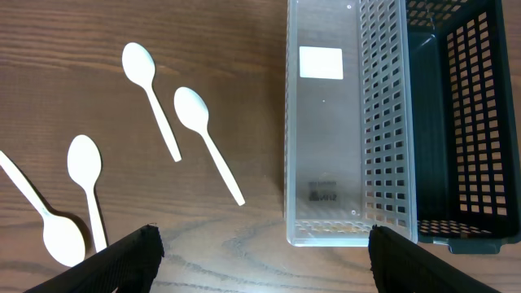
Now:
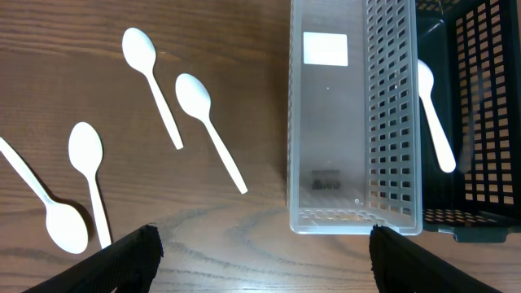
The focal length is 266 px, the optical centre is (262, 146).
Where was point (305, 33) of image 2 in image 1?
[301, 48]
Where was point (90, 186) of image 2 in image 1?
[88, 199]
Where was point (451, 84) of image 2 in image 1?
[443, 97]
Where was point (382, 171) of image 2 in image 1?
[377, 182]
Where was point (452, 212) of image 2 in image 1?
[447, 222]
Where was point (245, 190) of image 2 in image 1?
[242, 202]
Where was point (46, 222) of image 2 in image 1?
[44, 235]
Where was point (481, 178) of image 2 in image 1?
[475, 189]
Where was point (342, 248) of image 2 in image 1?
[339, 260]
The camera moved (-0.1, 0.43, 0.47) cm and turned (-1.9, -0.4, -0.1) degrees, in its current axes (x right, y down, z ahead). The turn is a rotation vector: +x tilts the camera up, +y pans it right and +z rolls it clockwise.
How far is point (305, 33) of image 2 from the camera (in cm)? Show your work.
Same point in image 1: (301, 48)
Lens distortion: small
Corrected for the turn = (301, 48) rotated by (1.9, 0.4, 0.1) degrees = (304, 38)
Disparity in y = 38 - 33 = 5 px, too small to triangulate
Depth by eye ≈ 35.5 cm
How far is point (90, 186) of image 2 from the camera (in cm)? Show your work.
Same point in image 1: (88, 199)
Lens distortion: small
Corrected for the turn = (88, 199) rotated by (1.9, 0.4, 0.1) degrees = (92, 189)
Disparity in y = 189 - 186 = 3 px, too small to triangulate
Depth by eye ≈ 31.0 cm
